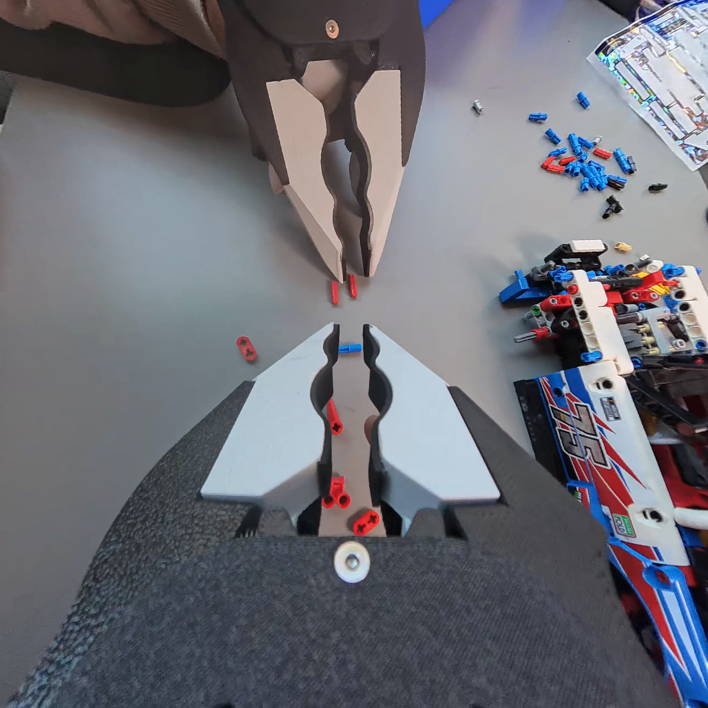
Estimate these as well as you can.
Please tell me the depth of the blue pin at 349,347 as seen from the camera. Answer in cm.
It's roughly 18.2cm from the lens.
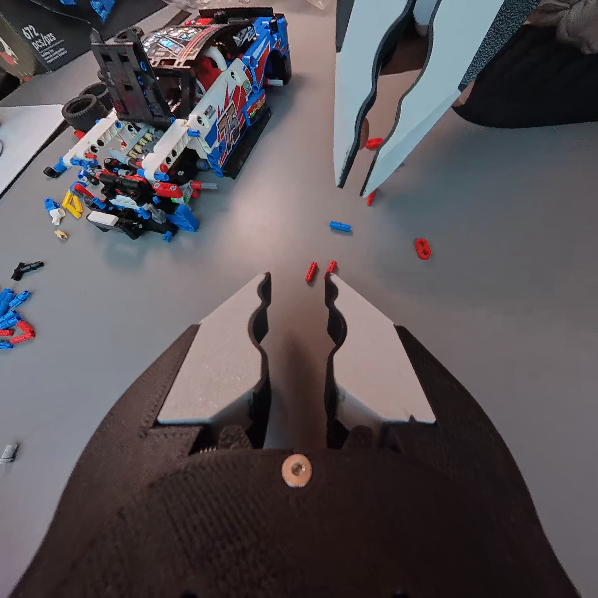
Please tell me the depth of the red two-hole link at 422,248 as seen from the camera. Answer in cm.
It's roughly 17.2cm from the lens.
